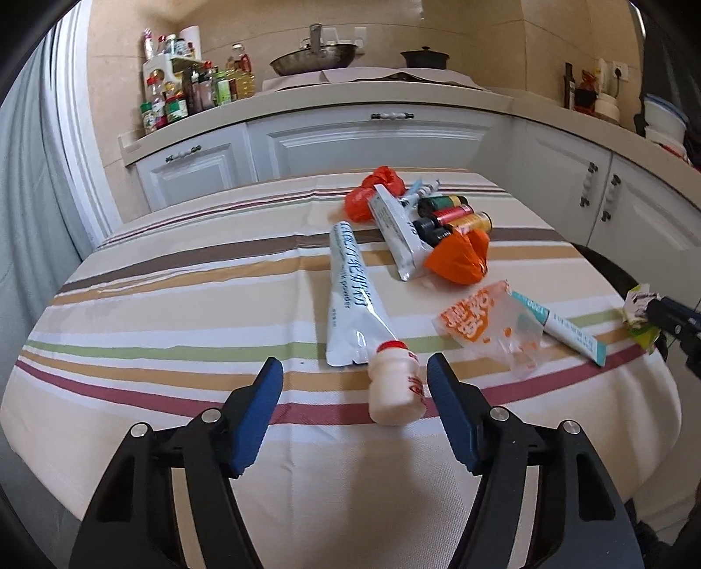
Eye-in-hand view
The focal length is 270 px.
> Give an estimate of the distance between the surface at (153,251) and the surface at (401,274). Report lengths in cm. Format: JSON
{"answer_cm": 31.2}
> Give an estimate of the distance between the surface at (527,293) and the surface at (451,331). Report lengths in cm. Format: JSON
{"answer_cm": 8.2}
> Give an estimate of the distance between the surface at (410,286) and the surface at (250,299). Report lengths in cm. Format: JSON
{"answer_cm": 12.0}
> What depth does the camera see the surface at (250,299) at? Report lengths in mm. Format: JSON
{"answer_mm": 192}
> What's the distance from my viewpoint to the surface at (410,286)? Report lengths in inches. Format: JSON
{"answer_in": 7.6}
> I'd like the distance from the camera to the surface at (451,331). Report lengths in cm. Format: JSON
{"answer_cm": 15.4}
